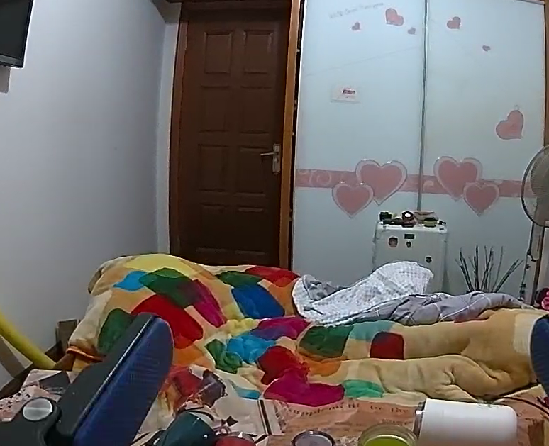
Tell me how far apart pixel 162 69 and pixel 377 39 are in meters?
1.602

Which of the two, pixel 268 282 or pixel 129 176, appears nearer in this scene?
pixel 268 282

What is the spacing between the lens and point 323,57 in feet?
7.534

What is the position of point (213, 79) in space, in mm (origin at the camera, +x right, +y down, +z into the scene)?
(-463, -1013, 3001)

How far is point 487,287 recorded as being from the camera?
2291mm

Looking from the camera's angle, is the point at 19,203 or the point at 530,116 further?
the point at 530,116

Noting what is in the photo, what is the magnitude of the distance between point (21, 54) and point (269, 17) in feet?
6.465

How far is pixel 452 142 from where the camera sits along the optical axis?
2.261 m

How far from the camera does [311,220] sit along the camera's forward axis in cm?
244.9

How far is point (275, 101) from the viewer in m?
2.962

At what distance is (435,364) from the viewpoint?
870 mm

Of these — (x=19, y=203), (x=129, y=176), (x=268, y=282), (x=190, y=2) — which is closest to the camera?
(x=268, y=282)

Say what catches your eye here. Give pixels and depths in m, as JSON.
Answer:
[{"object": "white cup", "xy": [467, 431], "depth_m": 0.482}, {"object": "dark green cup", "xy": [183, 444], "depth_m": 0.508}, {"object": "colourful quilt", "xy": [281, 327], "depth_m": 1.124}]

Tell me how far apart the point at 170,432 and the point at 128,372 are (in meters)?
0.498

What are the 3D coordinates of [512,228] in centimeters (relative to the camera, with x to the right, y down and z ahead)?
(136.8, 4.7, 226.0)

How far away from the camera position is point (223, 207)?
3135mm

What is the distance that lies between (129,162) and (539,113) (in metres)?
2.530

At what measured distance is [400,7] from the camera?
2180 mm
